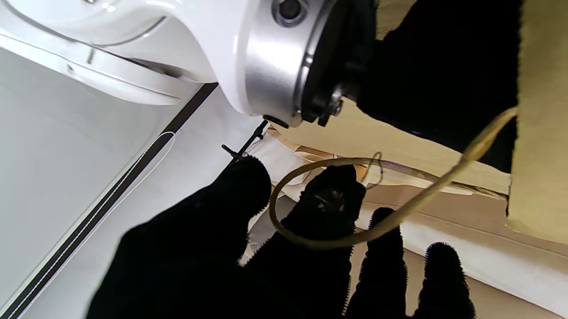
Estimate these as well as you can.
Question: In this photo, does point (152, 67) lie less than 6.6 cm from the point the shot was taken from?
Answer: No.

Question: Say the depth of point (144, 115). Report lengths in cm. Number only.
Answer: 88.3

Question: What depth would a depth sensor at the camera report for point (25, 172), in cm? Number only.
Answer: 71.2

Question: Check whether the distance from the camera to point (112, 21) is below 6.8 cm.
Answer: No.

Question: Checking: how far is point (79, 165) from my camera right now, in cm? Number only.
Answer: 80.0

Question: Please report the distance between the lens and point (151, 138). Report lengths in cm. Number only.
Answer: 93.1

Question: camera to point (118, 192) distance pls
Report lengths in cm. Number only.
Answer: 91.7

